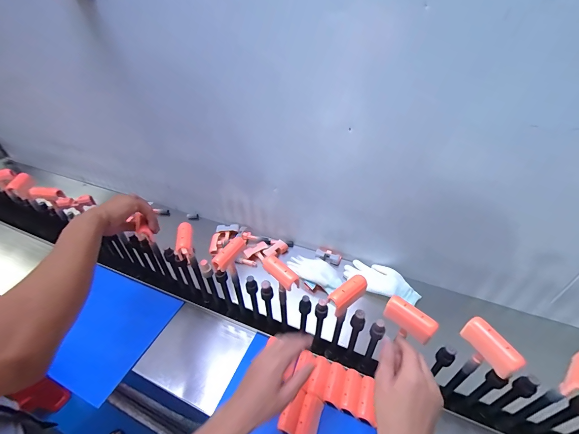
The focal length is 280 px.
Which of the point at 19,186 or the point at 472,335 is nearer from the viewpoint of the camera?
the point at 472,335

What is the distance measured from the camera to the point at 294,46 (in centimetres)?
119.2

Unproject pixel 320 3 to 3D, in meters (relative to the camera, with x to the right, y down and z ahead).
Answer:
(0.122, -0.843, 1.101)

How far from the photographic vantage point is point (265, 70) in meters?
1.189

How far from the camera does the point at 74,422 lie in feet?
3.796

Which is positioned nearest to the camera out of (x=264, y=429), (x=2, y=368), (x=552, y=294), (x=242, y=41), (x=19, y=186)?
(x=2, y=368)

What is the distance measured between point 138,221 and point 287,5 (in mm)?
972

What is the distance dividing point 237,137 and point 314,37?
1.803 feet

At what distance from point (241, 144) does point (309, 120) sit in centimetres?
37.1

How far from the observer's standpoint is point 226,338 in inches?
42.59

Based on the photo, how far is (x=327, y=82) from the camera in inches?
53.41

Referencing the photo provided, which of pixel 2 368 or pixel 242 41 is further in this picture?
pixel 242 41

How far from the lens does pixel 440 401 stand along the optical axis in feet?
1.137

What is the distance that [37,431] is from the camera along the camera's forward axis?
54.2 centimetres

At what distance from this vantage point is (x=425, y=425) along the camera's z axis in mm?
332

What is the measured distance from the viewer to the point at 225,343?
3.554ft

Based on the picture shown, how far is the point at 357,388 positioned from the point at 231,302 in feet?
1.144

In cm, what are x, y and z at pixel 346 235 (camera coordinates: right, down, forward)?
(19.4, 6.2, 94.1)

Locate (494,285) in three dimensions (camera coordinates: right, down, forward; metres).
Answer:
(0.528, 0.177, 0.720)

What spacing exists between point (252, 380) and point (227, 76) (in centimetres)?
106.0

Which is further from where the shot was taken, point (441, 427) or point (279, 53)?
point (279, 53)

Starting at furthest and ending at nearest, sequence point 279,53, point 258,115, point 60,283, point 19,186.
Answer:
point 258,115, point 279,53, point 19,186, point 60,283

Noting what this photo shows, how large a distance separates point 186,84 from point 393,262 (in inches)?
37.43
